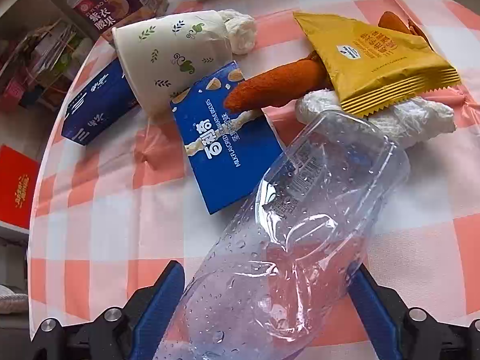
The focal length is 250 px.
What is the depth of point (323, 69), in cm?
14.0
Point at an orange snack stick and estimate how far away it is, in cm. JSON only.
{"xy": [279, 86], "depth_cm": 13.3}
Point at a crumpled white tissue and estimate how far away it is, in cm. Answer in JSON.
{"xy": [408, 119], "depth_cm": 10.5}
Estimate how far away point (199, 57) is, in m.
0.15
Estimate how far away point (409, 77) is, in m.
0.10
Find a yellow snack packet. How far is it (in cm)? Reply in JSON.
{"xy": [376, 62], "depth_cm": 12.3}
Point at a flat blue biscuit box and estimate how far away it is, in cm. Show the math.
Pixel: (227, 143)
Edges: (187, 156), (263, 115)
Span in the image = √((263 − 187)² + (156 − 115)²) = 86 px
True span ≈ 5.2 cm
Distance = focal length × true span / span in the image = 250 × 5.2 / 86 = 15.1 cm
